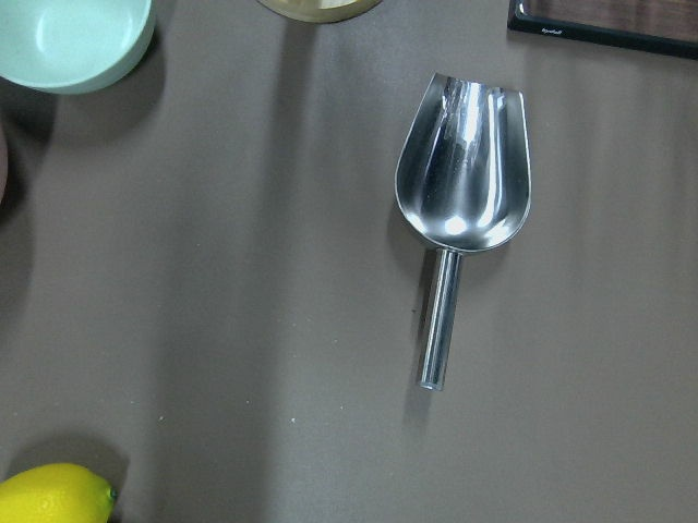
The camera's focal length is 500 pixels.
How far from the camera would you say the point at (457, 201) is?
Somewhere near 36.0 centimetres.

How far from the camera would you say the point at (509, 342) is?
Somewhere near 38.3 centimetres.

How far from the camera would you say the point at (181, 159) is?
Somewhere near 38.6 centimetres.

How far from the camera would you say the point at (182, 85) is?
Somewhere near 39.1 centimetres.

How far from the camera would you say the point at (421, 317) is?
Somewhere near 38.3 centimetres.

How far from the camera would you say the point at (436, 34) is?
Somewhere near 39.9 centimetres.

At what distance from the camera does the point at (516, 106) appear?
Close to 37.3 centimetres.

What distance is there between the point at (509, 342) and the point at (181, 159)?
Best guess: 28.7 centimetres.

